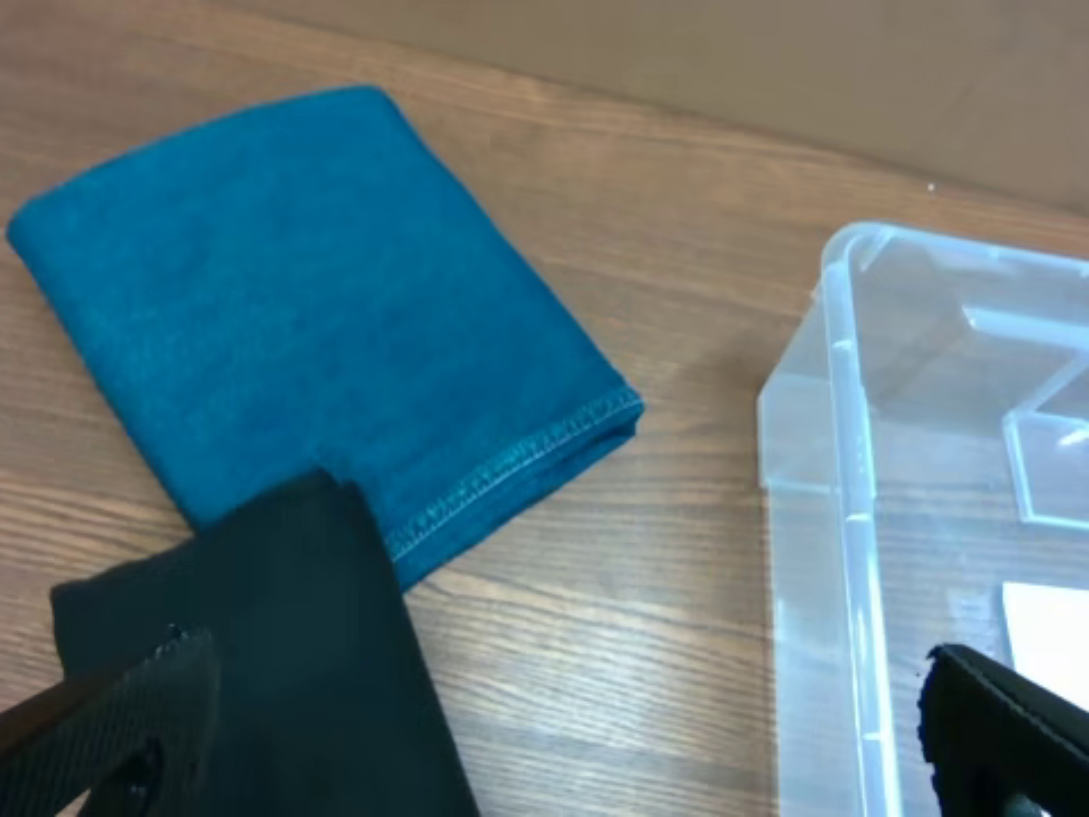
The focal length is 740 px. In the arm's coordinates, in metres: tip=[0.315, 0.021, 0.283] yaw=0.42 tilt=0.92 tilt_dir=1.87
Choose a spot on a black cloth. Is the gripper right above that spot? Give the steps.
Black cloth: at (332, 736)
Where the gripper would land: (462, 741)
Gap right in the picture: about -0.054 m
Gap up in the picture: about 0.000 m
Picture right, in the arm's axes = (cos(yaw), sin(yaw)) = (cos(0.42), sin(0.42)) = (0.913, 0.408)
Picture up, in the arm's axes = (-sin(yaw), cos(yaw)) = (-0.408, 0.913)
Move = gap right * picture right + gap up * picture up = -0.054 * (0.913, 0.408) + 0.000 * (-0.408, 0.913) = (-0.049, -0.022) m
Goal = tip + move = (0.315, 0.021) + (-0.049, -0.022) = (0.266, -0.001) m
Distance to move = sqrt((-0.049)^2 + (-0.022)^2) = 0.054 m
Lined up (within 0.02 m)? 0.054 >= 0.02, so no
